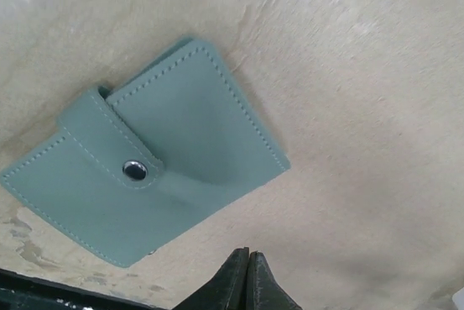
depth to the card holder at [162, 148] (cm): 15.2
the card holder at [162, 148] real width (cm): 10.4
